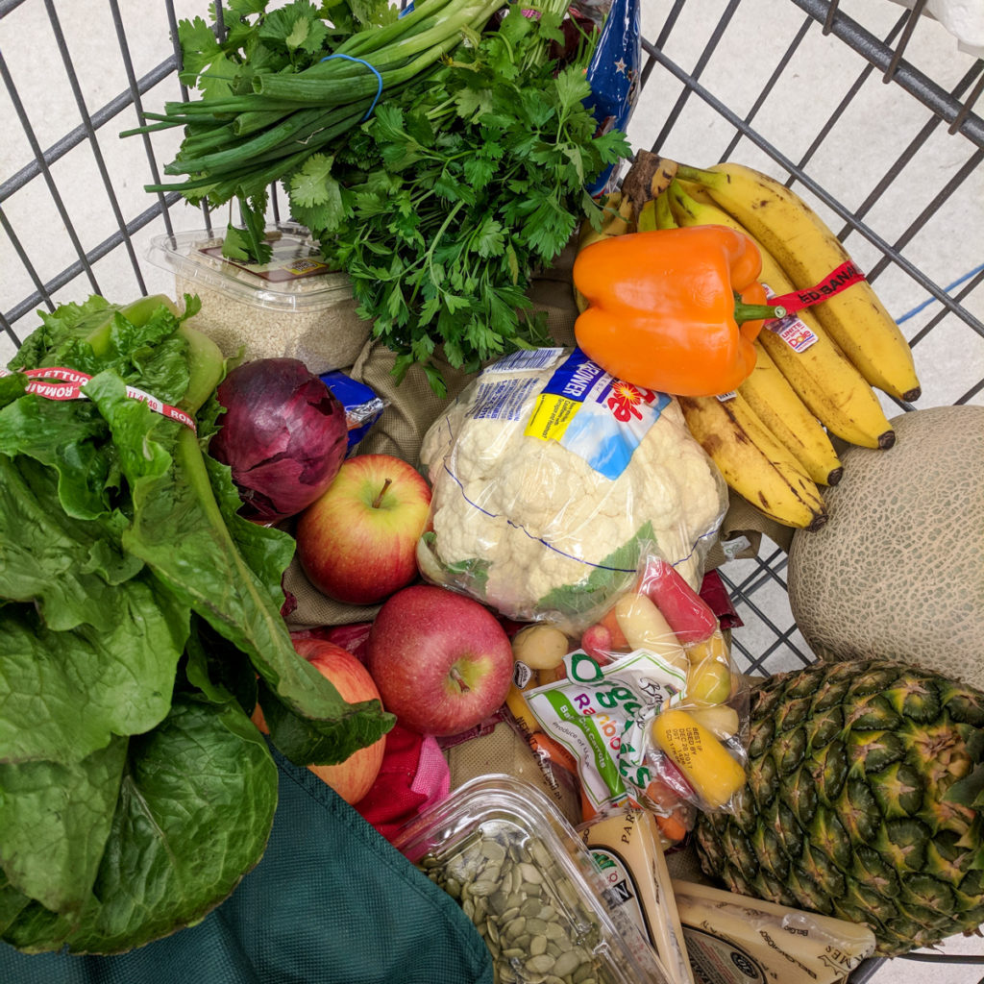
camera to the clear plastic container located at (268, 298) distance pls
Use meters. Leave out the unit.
0.634
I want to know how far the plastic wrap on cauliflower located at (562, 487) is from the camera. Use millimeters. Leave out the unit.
604
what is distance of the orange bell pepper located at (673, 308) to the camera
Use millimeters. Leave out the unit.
592
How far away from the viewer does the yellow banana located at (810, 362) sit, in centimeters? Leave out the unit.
63.9
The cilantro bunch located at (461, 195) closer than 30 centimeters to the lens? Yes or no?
No
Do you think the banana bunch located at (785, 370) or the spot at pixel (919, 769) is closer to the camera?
spot at pixel (919, 769)
